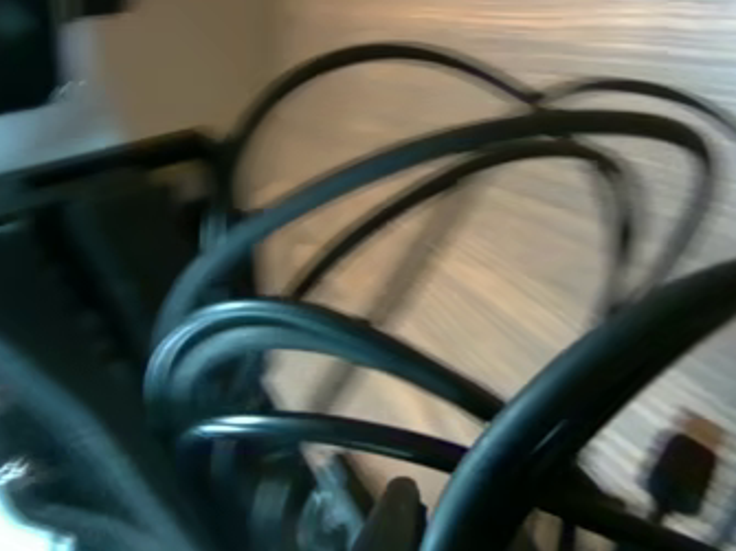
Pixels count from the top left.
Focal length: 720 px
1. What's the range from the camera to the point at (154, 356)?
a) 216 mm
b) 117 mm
b
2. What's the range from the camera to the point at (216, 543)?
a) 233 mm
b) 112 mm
b
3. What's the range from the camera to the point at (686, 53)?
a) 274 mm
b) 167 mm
a
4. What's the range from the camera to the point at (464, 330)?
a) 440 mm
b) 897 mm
a
